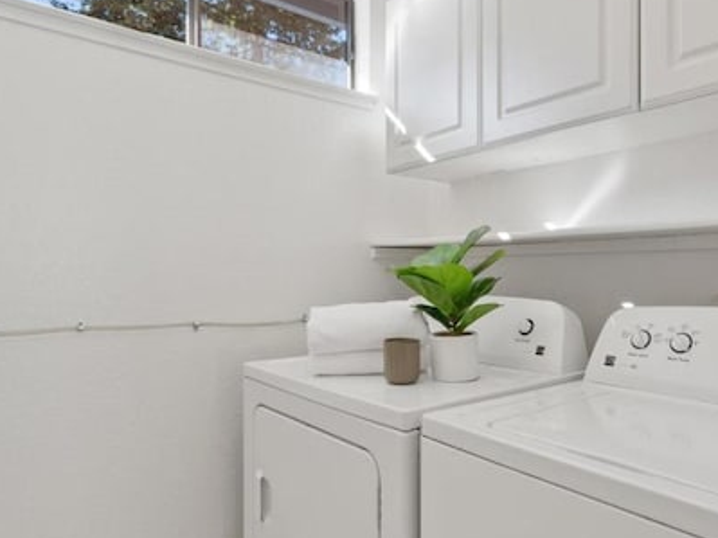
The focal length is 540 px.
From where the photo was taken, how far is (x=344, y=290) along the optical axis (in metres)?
2.08

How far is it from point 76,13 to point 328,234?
39.5 inches

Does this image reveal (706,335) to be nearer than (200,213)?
Yes

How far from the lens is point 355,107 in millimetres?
2115

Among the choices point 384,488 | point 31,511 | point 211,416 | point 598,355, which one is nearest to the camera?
point 384,488

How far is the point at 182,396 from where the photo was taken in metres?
1.74

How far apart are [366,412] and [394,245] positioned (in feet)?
3.49

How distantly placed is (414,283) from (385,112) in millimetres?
935

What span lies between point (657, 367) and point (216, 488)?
137 centimetres

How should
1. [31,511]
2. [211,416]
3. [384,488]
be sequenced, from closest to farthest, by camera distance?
[384,488], [31,511], [211,416]

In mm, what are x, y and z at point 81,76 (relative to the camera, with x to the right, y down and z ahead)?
(-762, -536, 1587)

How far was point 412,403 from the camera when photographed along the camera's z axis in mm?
1088

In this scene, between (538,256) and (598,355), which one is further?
(538,256)

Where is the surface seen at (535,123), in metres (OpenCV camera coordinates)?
(0.49, -0.40, 1.44)

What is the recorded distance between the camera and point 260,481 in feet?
5.00

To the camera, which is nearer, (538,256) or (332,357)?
(332,357)

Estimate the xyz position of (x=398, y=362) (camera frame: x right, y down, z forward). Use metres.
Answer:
(0.10, 0.23, 1.31)

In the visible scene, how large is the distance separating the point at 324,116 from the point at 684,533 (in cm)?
176

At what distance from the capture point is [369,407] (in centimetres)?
110

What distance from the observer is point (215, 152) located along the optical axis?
5.90ft

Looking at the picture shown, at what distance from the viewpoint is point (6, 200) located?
1.49 meters

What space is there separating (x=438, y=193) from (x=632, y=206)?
2.95 ft

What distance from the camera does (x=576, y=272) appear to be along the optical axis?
67.3 inches
